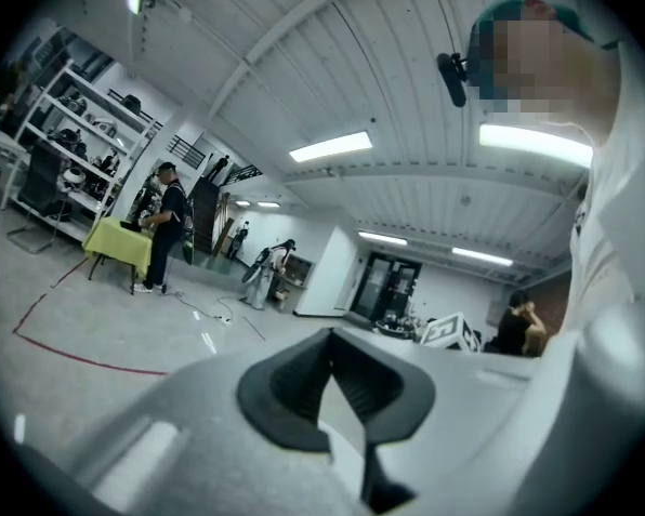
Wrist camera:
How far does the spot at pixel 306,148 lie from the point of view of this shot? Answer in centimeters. About 164.8 cm from the camera.
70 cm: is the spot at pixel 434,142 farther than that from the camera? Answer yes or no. yes
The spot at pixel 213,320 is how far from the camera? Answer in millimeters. 1663 mm, roughly.
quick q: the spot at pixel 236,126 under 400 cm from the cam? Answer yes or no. yes
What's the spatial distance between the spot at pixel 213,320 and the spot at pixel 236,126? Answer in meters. I get 2.901 m.
